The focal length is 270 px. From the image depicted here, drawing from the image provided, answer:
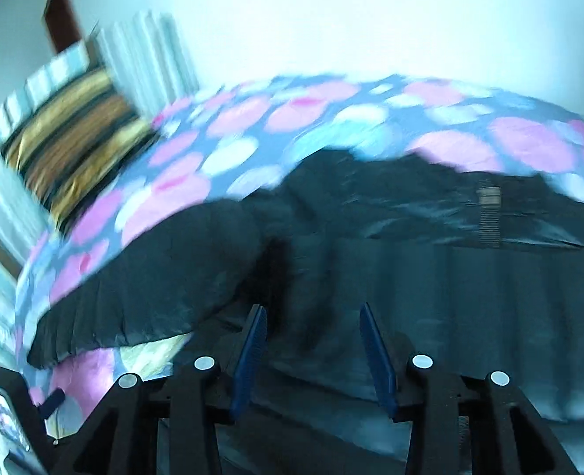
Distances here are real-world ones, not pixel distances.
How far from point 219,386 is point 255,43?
88.8cm

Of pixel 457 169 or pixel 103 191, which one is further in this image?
pixel 103 191

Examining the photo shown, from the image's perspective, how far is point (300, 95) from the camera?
0.558m

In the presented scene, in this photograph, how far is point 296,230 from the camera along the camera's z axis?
0.269 meters

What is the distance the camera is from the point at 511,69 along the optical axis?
349 mm

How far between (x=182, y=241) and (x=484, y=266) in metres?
0.301

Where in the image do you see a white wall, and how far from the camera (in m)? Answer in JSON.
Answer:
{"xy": [354, 17], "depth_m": 0.478}

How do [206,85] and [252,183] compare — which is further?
[206,85]

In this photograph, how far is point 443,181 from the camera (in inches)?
10.20

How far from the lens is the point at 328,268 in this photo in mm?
224

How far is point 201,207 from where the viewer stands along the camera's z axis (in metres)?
0.308

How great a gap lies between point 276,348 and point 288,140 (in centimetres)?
34.9

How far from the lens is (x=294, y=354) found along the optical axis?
0.186 meters

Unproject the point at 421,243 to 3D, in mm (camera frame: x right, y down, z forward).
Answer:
(114, 5, 218)

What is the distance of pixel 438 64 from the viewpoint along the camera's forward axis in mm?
458

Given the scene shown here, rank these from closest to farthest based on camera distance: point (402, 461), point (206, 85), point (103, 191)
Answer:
point (402, 461)
point (103, 191)
point (206, 85)

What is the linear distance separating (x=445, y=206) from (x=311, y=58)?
62.1 centimetres

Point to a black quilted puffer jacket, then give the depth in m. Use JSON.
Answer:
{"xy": [464, 284], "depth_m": 0.182}

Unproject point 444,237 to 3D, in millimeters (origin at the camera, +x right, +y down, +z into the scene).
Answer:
(139, -1, 220)
